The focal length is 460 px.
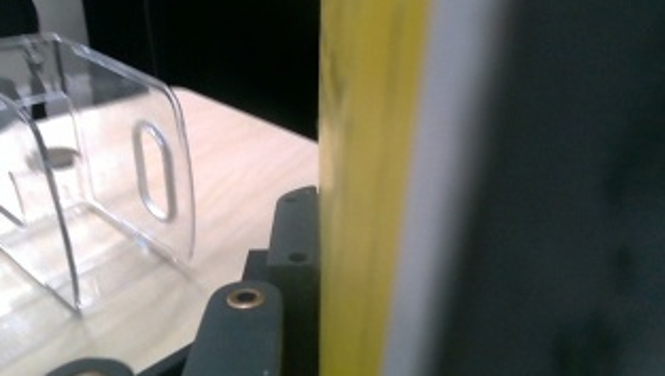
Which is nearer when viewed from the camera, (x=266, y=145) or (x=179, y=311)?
(x=179, y=311)

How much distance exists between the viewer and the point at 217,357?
0.217 ft

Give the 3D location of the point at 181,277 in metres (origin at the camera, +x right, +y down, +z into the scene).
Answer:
(-0.117, 0.069, 0.349)

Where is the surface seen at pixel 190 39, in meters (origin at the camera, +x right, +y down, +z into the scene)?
(-0.398, -0.414, 1.271)

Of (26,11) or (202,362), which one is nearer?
(202,362)

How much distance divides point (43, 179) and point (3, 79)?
0.388 feet

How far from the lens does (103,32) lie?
1409 millimetres

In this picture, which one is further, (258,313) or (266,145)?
(266,145)

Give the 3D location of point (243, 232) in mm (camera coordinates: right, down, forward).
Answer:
(-81, 40, 411)

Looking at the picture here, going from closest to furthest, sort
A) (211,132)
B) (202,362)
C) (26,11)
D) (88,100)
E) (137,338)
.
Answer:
1. (202,362)
2. (137,338)
3. (88,100)
4. (211,132)
5. (26,11)

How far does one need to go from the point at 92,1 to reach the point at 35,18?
0.552 meters

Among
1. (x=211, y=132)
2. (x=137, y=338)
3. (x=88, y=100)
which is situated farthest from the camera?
(x=211, y=132)

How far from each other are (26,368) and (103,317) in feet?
0.173

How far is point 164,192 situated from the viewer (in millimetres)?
329

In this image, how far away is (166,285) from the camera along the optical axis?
33.9 centimetres

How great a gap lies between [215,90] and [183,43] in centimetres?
16.1

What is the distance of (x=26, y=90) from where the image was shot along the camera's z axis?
324 millimetres

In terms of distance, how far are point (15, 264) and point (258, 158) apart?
272mm

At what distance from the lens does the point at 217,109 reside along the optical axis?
63.4cm

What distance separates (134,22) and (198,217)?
116.0 cm

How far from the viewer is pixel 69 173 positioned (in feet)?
1.435

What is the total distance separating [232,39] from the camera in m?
1.200

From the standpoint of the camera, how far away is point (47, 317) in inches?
11.53
